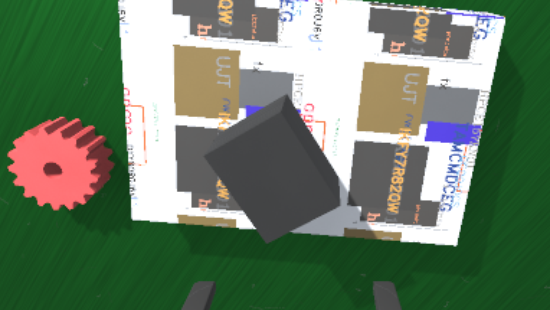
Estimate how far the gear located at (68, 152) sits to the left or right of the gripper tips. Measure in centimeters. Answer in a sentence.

With respect to the gripper tips, the lateral displacement of the gear located at (68, 152) is 13.3 cm left.

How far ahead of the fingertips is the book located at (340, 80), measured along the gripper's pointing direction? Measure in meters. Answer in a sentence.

The remaining forward travel before the fingers are even with the book located at (340, 80) is 0.105 m.

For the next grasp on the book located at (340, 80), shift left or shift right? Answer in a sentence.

The book located at (340, 80) is positioned to the gripper's right.

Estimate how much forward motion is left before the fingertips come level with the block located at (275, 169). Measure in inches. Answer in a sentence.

Ignoring sideways offset, the block located at (275, 169) is ahead of the fingertips along the gripper's axis by 2.9 in.

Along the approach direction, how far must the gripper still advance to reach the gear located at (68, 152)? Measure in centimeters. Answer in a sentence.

Moving straight along its axis, the tool tip reaches the level of the gear located at (68, 152) after 11.5 cm.

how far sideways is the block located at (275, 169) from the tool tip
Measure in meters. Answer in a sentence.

The horizontal offset in the image from the tool tip to the block located at (275, 169) is 0.013 m left.

